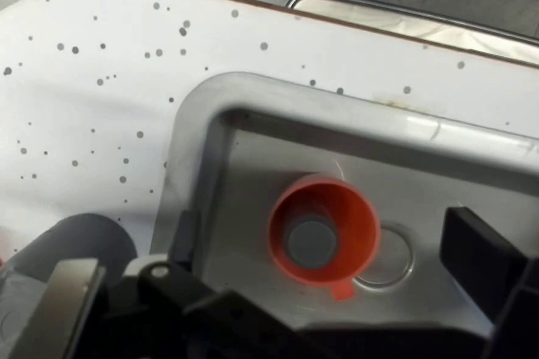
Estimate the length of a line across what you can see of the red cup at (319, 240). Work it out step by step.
Actual size ≈ 5.2 cm
Edges: (299, 281), (348, 184)
Size in the image = √((348 − 299)² + (281 − 184)²) = 109 px
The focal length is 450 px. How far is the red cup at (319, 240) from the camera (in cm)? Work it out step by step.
Distance = focal length × actual size / size in the image = 450 × 5.2 / 109 = 21.5 cm
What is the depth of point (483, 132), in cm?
18.4
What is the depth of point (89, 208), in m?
0.215
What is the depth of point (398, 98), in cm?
19.0
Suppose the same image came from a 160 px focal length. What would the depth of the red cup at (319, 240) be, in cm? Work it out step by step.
Distance = focal length × actual size / size in the image = 160 × 5.2 / 109 = 7.6 cm
